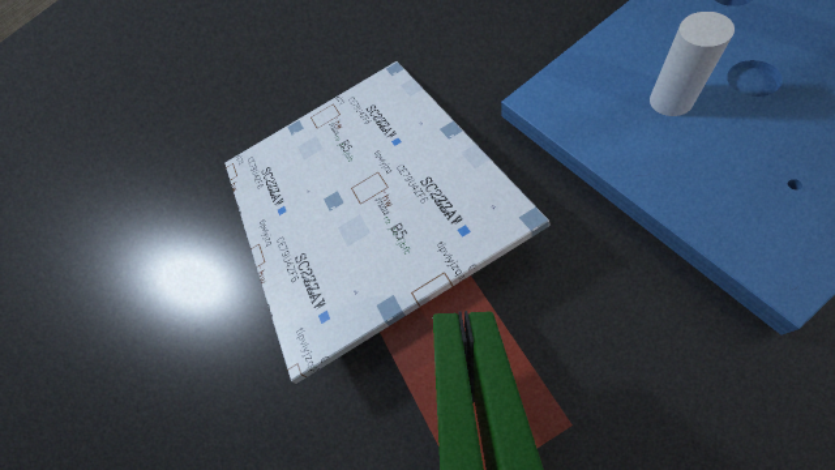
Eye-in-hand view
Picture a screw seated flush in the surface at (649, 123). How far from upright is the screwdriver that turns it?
0 deg
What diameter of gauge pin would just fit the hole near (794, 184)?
5 millimeters
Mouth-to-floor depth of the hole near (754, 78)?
4 millimeters
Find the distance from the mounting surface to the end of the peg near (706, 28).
37 millimeters
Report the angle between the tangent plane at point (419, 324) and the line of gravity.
90 deg
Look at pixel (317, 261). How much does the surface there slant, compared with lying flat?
9 deg
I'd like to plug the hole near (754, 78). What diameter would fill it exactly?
20 millimeters
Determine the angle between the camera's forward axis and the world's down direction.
27 deg
